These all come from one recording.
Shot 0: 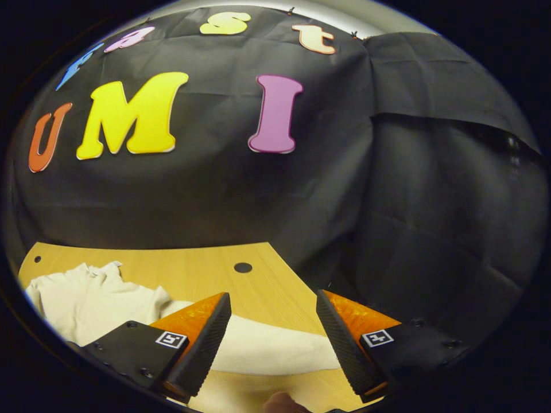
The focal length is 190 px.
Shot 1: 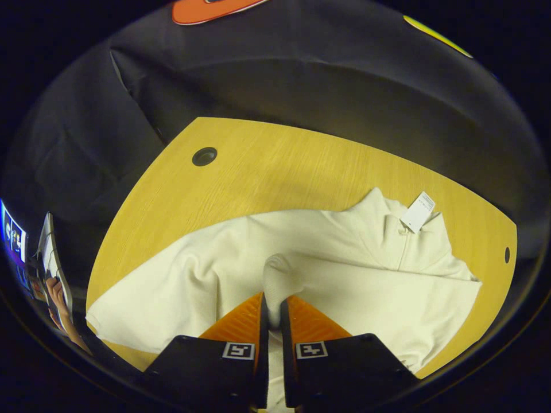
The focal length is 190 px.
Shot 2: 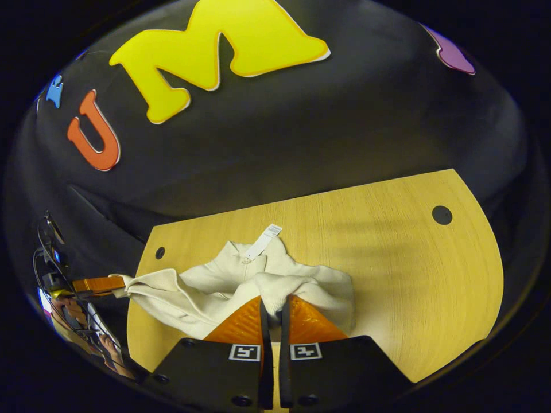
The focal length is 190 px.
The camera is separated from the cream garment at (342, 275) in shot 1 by 209 mm.
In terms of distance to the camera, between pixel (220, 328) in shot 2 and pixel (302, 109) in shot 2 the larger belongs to pixel (302, 109) in shot 2.
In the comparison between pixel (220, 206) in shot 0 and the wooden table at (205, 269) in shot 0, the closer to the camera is the wooden table at (205, 269) in shot 0.
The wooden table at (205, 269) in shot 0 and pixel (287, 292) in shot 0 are 258 mm apart.
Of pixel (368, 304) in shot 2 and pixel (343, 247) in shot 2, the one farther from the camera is pixel (343, 247) in shot 2.
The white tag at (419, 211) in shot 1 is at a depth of 250 mm.
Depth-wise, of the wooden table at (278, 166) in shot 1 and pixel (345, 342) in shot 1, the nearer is pixel (345, 342) in shot 1.
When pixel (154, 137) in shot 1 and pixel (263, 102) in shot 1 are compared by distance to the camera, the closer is pixel (263, 102) in shot 1.
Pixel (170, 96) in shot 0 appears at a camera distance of 384 mm.
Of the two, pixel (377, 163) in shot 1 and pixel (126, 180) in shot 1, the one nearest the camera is pixel (377, 163) in shot 1.
